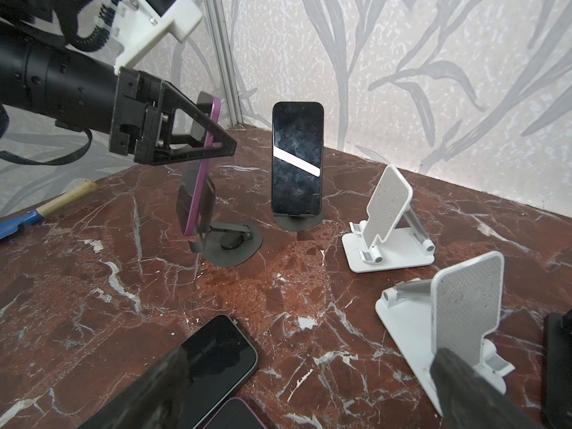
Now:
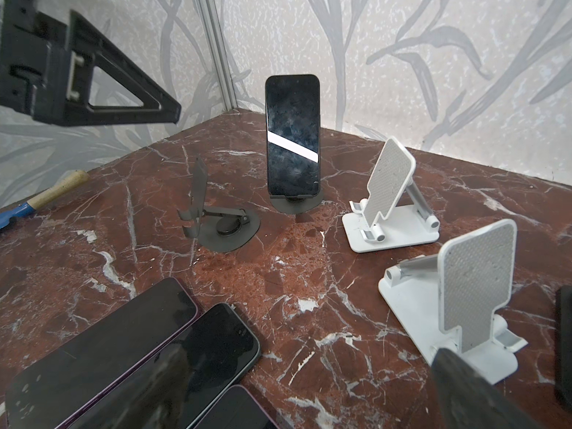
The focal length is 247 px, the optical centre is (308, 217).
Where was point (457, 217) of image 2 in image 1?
[452, 241]
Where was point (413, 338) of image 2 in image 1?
[407, 359]
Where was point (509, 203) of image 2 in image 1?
[501, 229]
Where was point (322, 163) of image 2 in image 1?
[324, 182]
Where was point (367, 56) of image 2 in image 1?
[369, 82]
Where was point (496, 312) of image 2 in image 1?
[486, 337]
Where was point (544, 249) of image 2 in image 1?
[533, 276]
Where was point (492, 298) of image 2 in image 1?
[482, 324]
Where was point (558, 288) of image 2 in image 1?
[546, 315]
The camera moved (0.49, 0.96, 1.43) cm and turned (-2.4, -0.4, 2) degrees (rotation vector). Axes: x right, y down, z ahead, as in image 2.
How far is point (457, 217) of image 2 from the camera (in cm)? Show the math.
Same point in image 1: (452, 241)
Lens distortion: small
Without the rotation = (452, 241) rotated by (2.4, 0.4, -2) degrees = (454, 226)
Parallax in y = 226 - 217 = 9 px, too small to triangulate
Depth by eye ≈ 33.2 cm
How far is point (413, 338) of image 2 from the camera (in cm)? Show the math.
Same point in image 1: (407, 359)
Lens distortion: small, but non-square pixels can throw off triangulation
Depth by eye ≈ 21.6 cm
